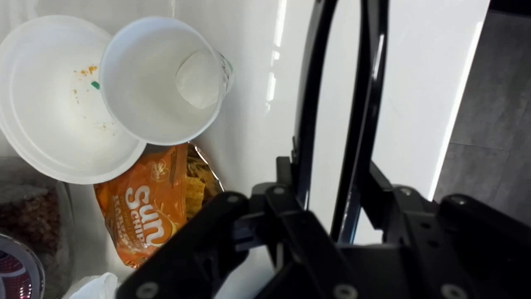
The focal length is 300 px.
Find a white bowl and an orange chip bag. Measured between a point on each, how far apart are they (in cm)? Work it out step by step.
White bowl: pixel (65, 136), depth ~ 33.3 cm
Orange chip bag: pixel (142, 197), depth ~ 27.7 cm
Offset in the image plane ~ 12.3 cm
Depth offset = 33.3 - 27.7 = 5.6 cm
Distance = sqrt(offset in the image plane**2 + depth offset**2) = sqrt(12.3**2 + 5.6**2) = 13.5 cm
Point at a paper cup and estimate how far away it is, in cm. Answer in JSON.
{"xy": [148, 51], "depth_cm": 24.6}
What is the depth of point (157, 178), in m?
0.277
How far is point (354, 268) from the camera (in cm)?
8.7
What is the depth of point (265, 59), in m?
0.314
